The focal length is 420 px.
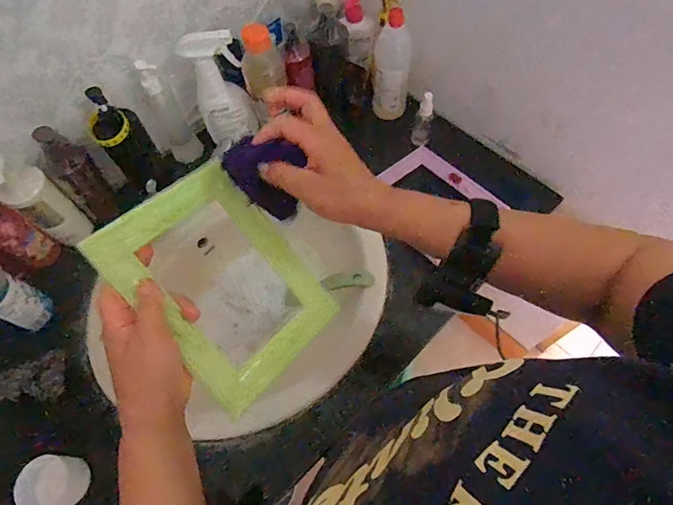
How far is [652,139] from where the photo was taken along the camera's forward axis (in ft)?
1.890

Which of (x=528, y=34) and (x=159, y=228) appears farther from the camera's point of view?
(x=528, y=34)

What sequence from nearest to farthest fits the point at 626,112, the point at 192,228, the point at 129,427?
the point at 129,427, the point at 626,112, the point at 192,228

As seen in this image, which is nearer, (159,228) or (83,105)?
(159,228)

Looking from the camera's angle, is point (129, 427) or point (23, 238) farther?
point (23, 238)

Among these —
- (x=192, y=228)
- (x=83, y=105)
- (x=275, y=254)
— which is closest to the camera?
(x=275, y=254)

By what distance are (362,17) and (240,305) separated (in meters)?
0.562

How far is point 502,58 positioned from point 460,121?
143 mm

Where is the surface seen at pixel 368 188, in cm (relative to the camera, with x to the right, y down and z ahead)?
(2.8, -5.5, 36.7)

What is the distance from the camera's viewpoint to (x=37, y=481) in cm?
52.6

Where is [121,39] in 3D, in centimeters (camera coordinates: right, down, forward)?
(-32.3, -32.1, 63.9)

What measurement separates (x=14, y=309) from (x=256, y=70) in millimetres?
501

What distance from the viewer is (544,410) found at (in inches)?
8.15

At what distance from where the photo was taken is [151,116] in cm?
72.9

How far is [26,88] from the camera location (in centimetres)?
58.3

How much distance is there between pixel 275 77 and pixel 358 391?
502 mm

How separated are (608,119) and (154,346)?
0.653 m

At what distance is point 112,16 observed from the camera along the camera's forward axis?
0.613 meters

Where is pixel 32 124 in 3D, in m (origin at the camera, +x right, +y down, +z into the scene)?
(-0.432, -0.183, 0.605)

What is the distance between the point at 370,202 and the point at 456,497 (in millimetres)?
231

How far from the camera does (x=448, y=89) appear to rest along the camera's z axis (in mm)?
765

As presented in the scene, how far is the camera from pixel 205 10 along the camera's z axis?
70.8 centimetres

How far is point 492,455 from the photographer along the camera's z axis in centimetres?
20.1
